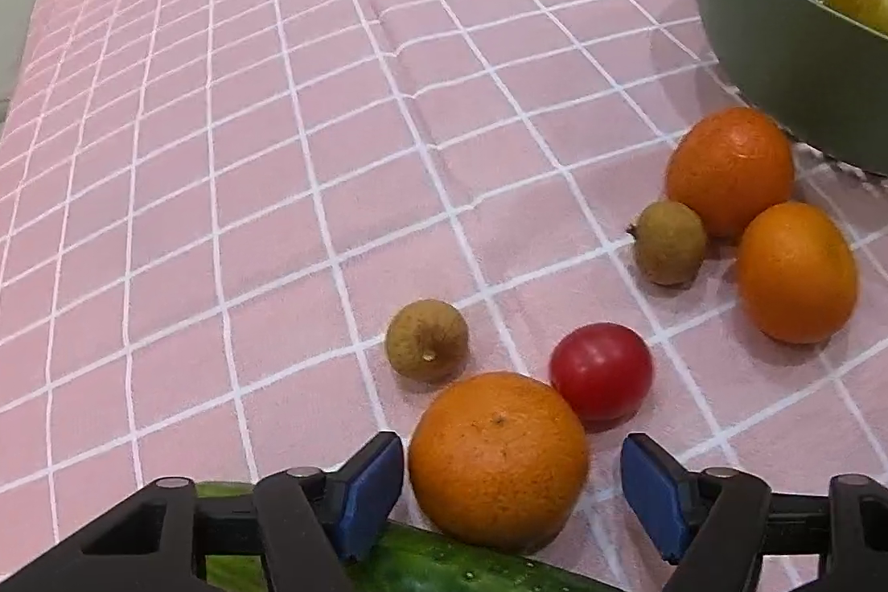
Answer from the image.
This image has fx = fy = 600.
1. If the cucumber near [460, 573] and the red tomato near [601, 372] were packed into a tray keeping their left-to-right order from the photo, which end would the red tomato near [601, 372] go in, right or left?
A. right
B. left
A
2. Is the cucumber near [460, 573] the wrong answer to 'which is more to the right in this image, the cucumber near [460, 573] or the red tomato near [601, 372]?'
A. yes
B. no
A
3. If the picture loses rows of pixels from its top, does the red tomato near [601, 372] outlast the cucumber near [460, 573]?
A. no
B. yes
A
